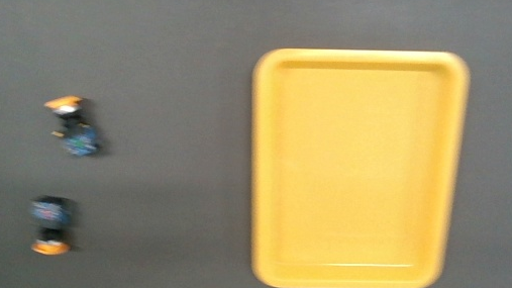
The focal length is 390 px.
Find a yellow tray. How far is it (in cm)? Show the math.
Pixel: (357, 129)
Opposite edges: (254, 167), (455, 172)
Apparent size = √((455 - 254)² + (172 - 167)²) = 201 px
Actual size ≈ 26.8 cm
Distance = focal length × actual size / apparent size = 390 × 26.8 / 201 = 52.0 cm
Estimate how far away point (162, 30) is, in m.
0.50
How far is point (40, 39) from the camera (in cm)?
51.0
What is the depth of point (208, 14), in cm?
49.7
